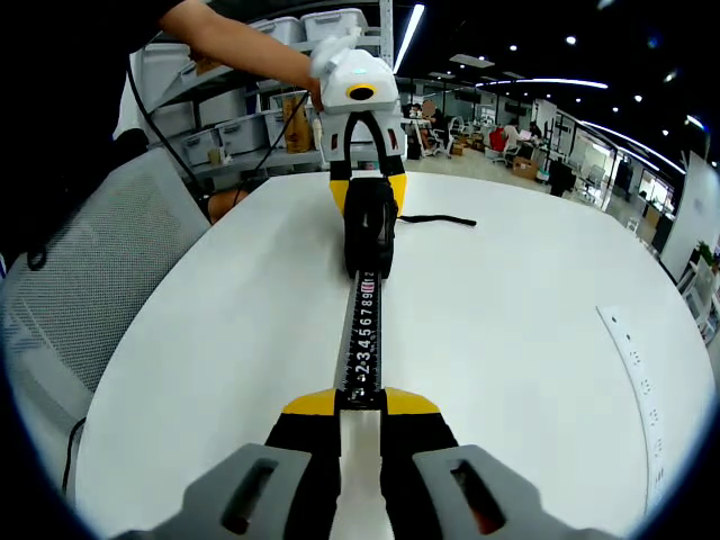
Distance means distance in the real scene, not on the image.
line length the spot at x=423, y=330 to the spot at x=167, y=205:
40.7 centimetres.
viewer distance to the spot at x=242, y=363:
15.7 centimetres.
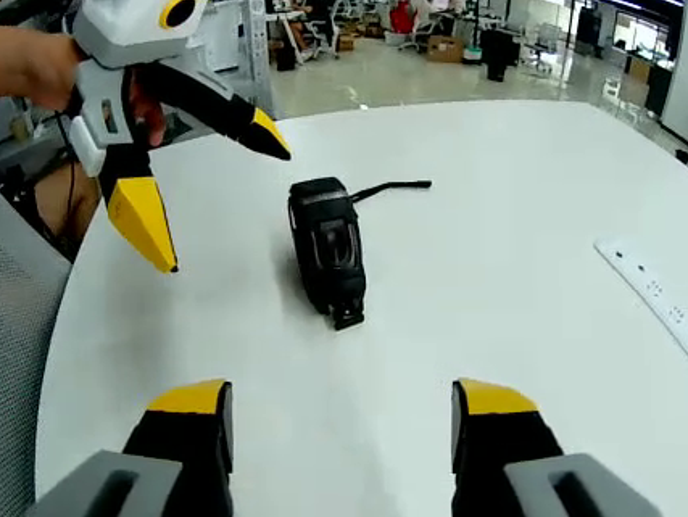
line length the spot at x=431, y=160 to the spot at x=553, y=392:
33.4 centimetres.
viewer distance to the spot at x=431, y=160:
43.8 centimetres.
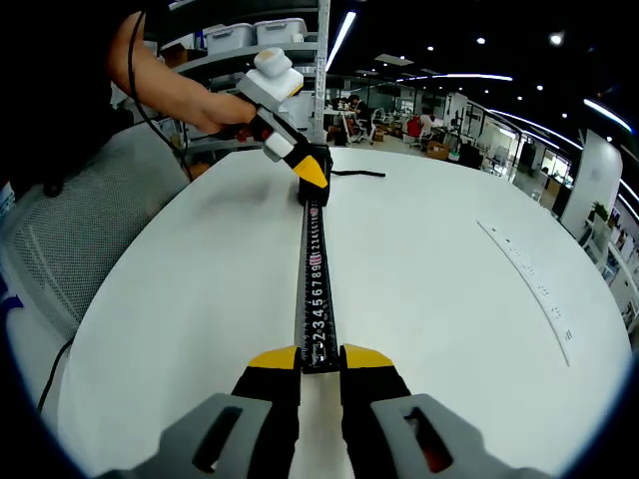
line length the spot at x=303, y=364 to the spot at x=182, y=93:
32.1 centimetres.
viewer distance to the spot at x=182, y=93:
17.0 centimetres.
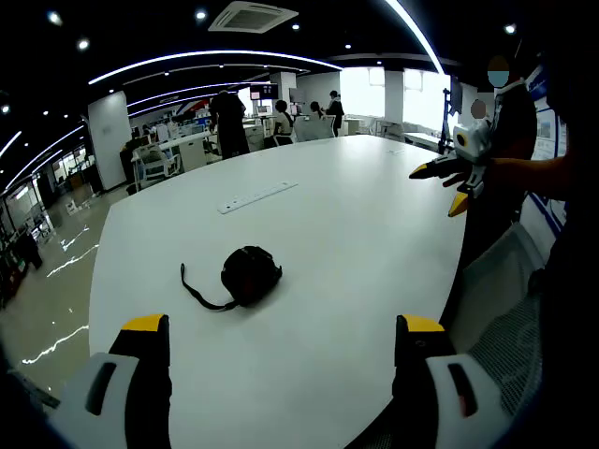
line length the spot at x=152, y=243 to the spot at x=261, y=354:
41.4 centimetres.
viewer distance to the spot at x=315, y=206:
55.7 centimetres.
